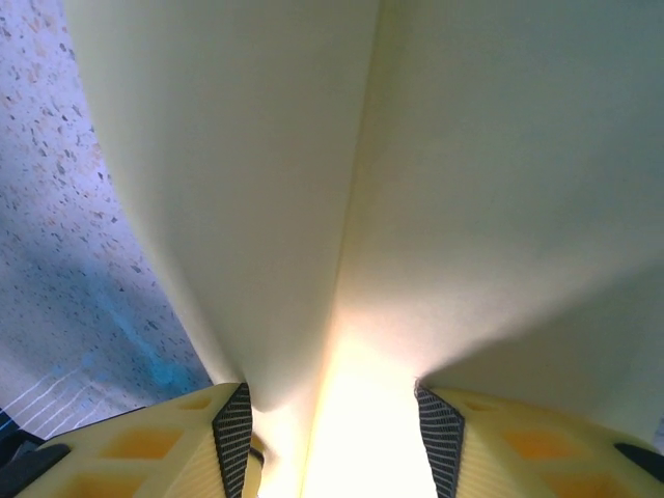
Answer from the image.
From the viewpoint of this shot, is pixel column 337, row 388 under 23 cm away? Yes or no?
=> yes
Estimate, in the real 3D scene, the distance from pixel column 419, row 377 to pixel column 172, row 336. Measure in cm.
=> 9.1
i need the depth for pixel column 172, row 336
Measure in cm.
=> 14.0
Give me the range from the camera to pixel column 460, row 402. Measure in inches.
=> 3.1
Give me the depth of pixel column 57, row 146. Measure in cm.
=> 11.0
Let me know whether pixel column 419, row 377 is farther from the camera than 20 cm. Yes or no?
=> no
